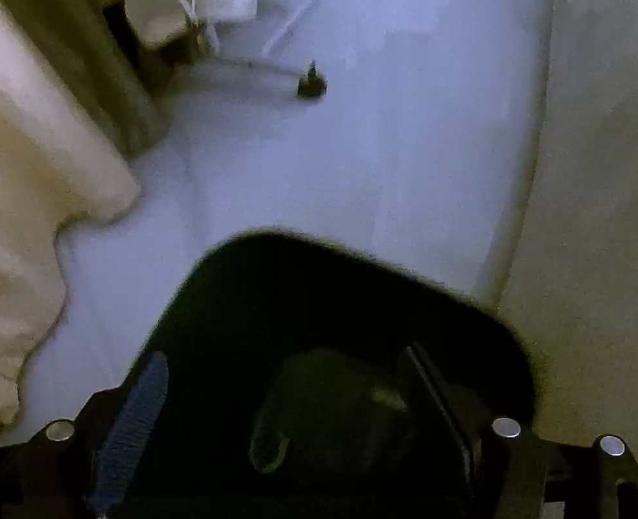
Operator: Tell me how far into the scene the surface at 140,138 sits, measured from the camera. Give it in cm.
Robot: 61.2cm
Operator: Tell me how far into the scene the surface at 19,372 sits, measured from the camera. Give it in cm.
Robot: 50.9cm
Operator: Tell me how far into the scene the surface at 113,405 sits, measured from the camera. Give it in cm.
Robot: 7.8cm
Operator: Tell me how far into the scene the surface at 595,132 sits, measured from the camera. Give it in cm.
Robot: 25.8cm
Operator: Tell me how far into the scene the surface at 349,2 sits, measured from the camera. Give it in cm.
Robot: 75.6cm
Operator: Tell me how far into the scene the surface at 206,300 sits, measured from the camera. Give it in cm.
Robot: 24.6cm
